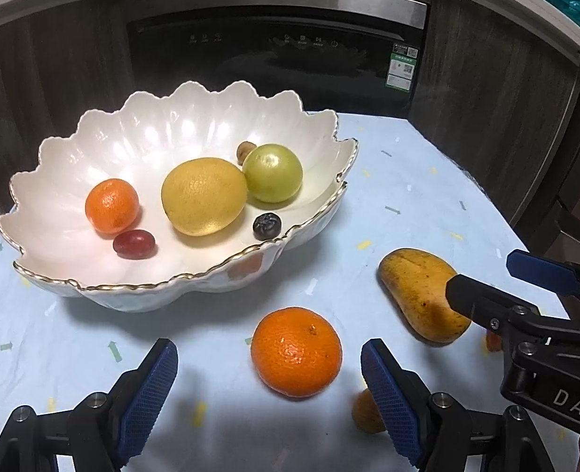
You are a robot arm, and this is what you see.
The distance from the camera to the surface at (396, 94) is 445 mm.
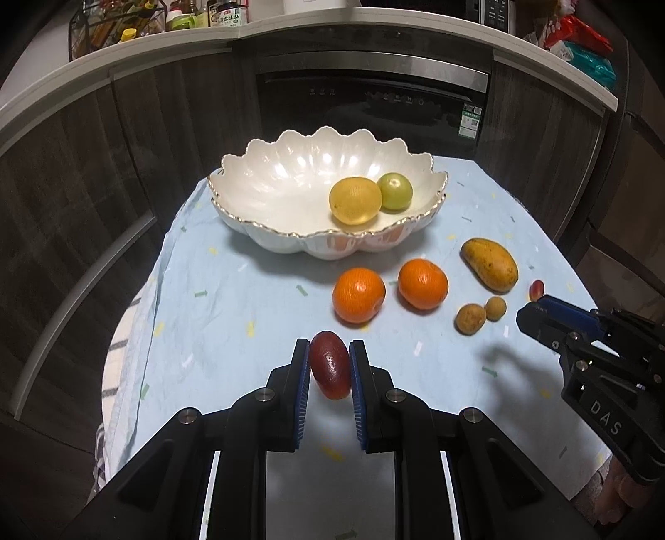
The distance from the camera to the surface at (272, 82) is 513 mm.
